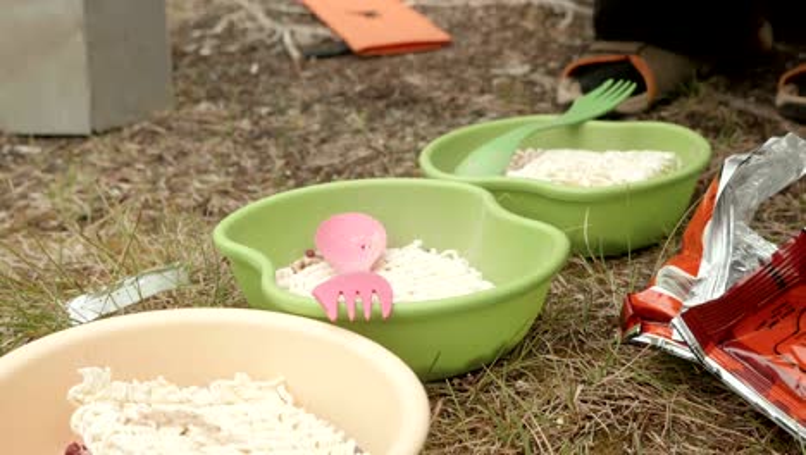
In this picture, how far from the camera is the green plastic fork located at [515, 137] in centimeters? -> approx. 118 centimeters
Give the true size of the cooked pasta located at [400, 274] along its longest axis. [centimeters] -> approx. 12 centimeters
